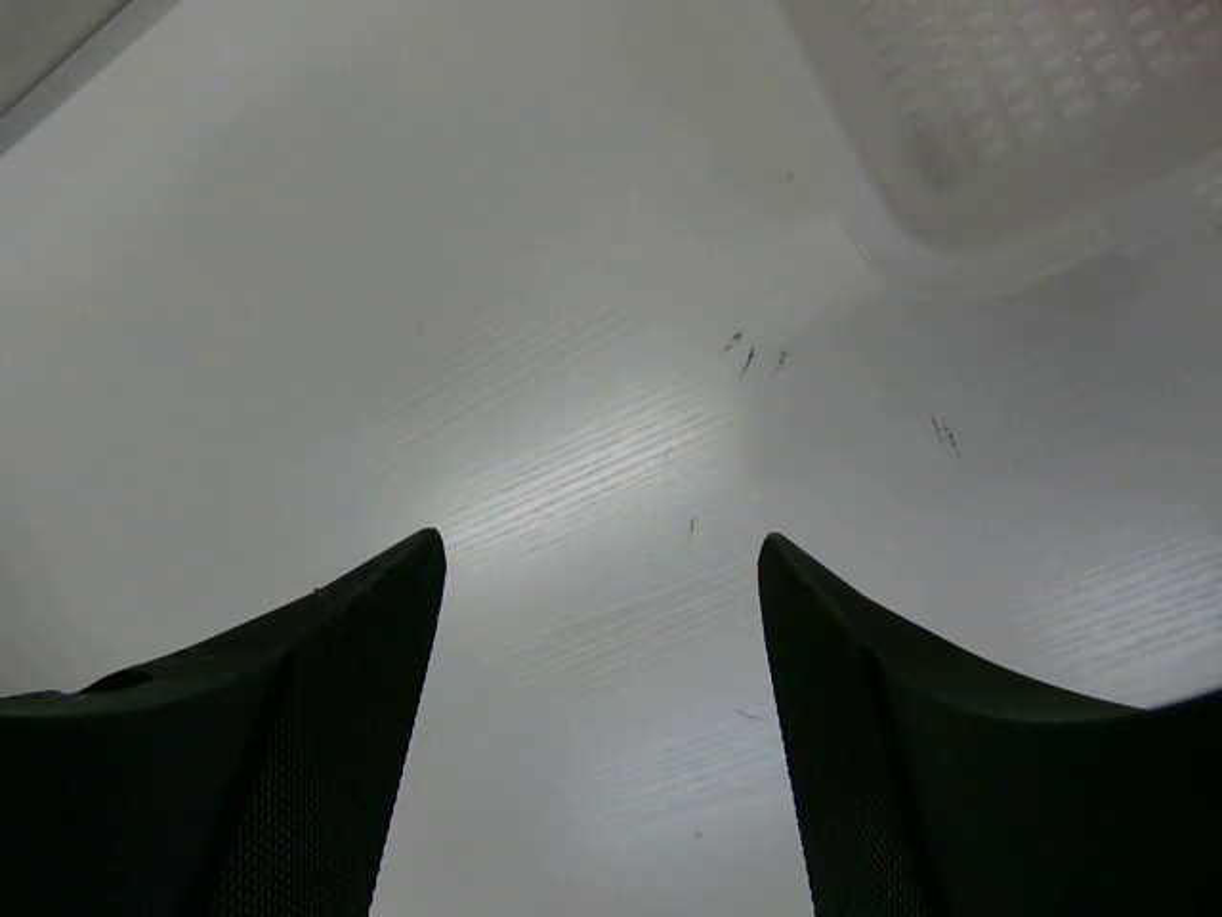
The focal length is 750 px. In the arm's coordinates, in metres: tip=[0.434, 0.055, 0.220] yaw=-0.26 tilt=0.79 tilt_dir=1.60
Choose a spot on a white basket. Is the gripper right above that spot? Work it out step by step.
White basket: pixel (1020, 138)
Where the gripper would land: (742, 443)
Gap right in the picture ~ 0.108 m
Gap up in the picture ~ 0.125 m
Picture right, in the arm's axes = (cos(yaw), sin(yaw)) = (cos(-0.26), sin(-0.26)) = (0.966, -0.257)
Picture up, in the arm's axes = (-sin(yaw), cos(yaw)) = (0.257, 0.966)
Move = gap right * picture right + gap up * picture up = 0.108 * (0.966, -0.257) + 0.125 * (0.257, 0.966) = (0.136, 0.093) m
Target = tip + move = (0.434, 0.055) + (0.136, 0.093) = (0.570, 0.148) m
Length of the move = sqrt(0.136**2 + 0.093**2) = 0.165 m
Lined up (within 0.02 m)? 0.165 >= 0.02, so no
